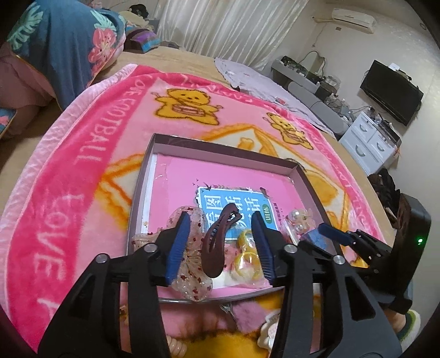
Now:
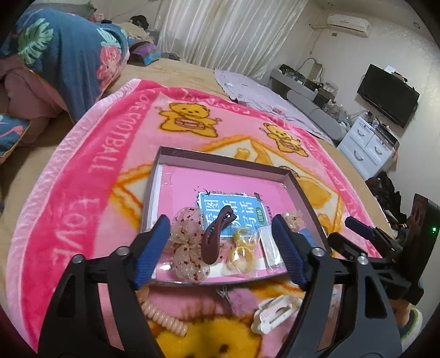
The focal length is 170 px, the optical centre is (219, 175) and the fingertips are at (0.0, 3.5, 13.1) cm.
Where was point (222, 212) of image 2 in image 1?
[226, 211]
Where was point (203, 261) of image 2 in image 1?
[204, 273]
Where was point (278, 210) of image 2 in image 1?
[286, 208]
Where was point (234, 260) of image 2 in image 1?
[239, 269]
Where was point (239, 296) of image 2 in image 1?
[245, 311]
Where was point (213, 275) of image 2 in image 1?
[215, 286]
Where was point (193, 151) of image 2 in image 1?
[192, 140]
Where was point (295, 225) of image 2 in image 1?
[305, 226]
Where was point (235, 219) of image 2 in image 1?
[240, 218]
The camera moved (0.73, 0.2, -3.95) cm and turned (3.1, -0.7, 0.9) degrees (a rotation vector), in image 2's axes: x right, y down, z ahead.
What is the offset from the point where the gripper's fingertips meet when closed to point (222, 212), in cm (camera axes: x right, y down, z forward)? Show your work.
Same point in image 1: (226, 211)
Lens distortion: small
With the camera's turn undone = (226, 211) rotated by (-3.1, 0.7, -0.9) degrees = (229, 221)
Parallax in y = 221 - 212 = 9 px, too small to triangulate
Depth ≈ 23.0 cm
Right of the camera = (x - centre x) × depth / focal length = (222 - 219) × 23.0 / 170 = 0.4 cm
Down from the camera = (y - centre y) × depth / focal length = (212 - 175) × 23.0 / 170 = 5.0 cm
Offset = (right, down, depth) - fingertips = (0.4, 5.0, 23.0) - (0.0, 3.5, 13.1) = (0.4, 1.5, 9.9) cm
Between the fingers? no
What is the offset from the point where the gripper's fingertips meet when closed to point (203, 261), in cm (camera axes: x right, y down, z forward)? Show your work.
Same point in image 1: (204, 273)
Lens distortion: too large to triangulate
Depth ≈ 17.4 cm
Right of the camera ≈ -1.8 cm
Down from the camera ≈ 9.7 cm
Offset = (right, down, depth) - fingertips = (-1.8, 9.7, 17.4) - (0.0, 3.5, 13.1) = (-1.8, 6.2, 4.3) cm
Between the fingers? no
